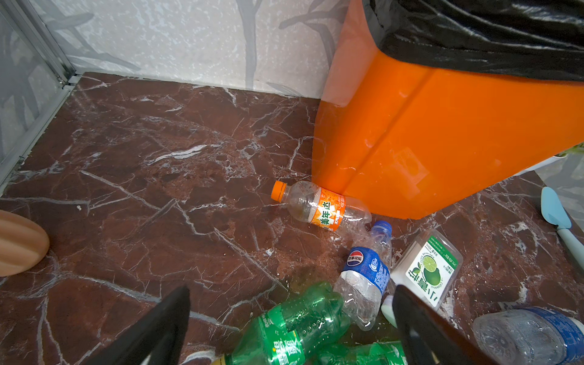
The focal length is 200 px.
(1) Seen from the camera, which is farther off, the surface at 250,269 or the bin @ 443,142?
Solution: The surface at 250,269
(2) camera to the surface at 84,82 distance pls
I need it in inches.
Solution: About 16.1in
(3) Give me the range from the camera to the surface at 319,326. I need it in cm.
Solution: About 23.0cm
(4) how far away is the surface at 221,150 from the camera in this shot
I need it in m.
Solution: About 0.391m
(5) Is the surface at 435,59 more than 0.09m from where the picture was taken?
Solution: Yes
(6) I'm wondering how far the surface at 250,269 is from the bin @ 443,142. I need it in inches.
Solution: About 11.2in
